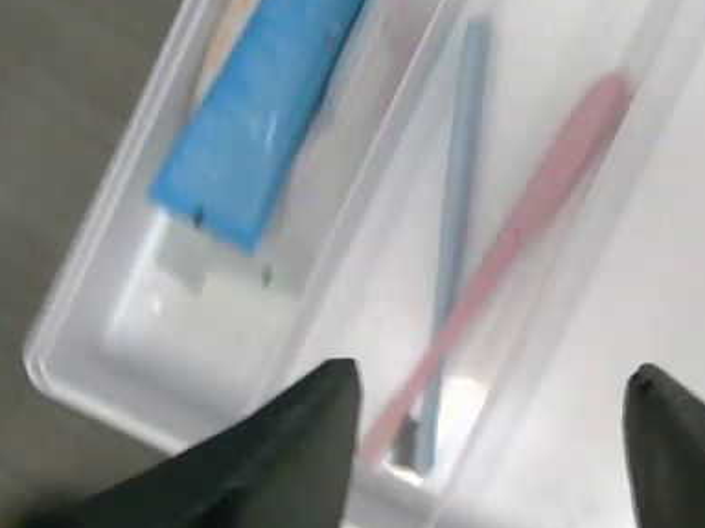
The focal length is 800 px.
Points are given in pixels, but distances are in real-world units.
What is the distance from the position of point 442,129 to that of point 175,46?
0.105 m

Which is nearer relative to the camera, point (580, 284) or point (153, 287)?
point (580, 284)

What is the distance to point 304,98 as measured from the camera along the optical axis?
0.961ft

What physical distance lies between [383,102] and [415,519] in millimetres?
169

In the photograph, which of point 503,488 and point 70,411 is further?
point 70,411

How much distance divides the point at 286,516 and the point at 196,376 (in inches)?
9.91

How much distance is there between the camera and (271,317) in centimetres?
34.1

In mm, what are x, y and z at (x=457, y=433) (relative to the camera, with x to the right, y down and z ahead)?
(44, 70, 324)

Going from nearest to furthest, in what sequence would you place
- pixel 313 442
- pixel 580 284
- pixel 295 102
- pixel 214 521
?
1. pixel 214 521
2. pixel 313 442
3. pixel 295 102
4. pixel 580 284

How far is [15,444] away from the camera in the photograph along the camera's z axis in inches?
14.54

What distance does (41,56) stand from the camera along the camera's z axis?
365 millimetres

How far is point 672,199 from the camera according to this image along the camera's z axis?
30.5 centimetres

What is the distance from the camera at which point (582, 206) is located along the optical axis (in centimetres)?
31.3

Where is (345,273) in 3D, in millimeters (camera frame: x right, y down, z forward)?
(-2, 4, 335)

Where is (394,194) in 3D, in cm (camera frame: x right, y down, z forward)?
(1.8, -2.9, 33.0)

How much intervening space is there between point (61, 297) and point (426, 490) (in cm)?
16.0

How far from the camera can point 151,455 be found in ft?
1.168

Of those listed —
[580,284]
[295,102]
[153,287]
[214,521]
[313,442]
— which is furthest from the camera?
[153,287]

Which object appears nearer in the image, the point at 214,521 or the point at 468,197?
the point at 214,521

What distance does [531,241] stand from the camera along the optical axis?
12.51 inches

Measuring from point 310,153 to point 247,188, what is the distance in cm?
2.7

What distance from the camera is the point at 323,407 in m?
0.123

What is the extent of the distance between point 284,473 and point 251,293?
0.799ft
